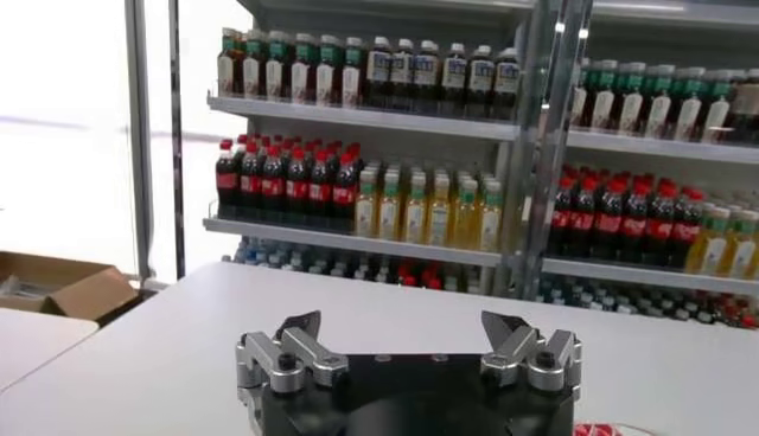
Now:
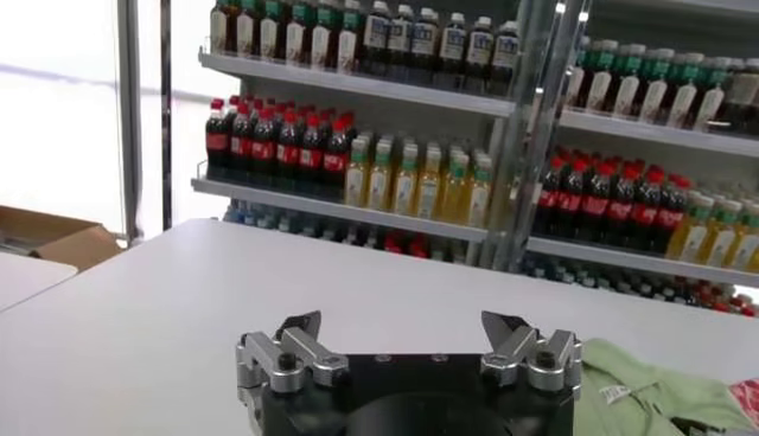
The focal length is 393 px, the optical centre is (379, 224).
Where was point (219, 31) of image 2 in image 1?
[226, 74]
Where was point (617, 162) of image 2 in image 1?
[626, 178]
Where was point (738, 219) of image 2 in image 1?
[757, 229]
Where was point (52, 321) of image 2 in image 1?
[75, 382]
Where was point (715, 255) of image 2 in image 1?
[737, 267]
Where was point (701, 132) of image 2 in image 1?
[710, 143]
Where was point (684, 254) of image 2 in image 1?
[704, 267]
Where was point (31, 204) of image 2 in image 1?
[46, 249]
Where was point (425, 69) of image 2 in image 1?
[428, 99]
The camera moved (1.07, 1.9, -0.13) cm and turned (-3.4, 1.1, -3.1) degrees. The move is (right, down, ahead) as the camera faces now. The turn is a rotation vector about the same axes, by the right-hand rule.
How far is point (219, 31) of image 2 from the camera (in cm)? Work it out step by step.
Match in image 1: (226, 74)
Lens distortion: small
Without the rotation = (226, 74) rotated by (3.4, -1.1, 3.1) degrees = (222, 37)
Parallax in y = 37 - 31 = 6 px, too small to triangulate
Estimated depth ~ 106.7 cm
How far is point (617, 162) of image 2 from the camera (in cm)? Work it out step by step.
Match in image 1: (626, 178)
Lens distortion: small
Without the rotation = (626, 178) rotated by (3.4, -1.1, 3.1) degrees = (620, 168)
Parallax in y = 168 - 162 = 6 px, too small to triangulate
Estimated depth ~ 119.3 cm
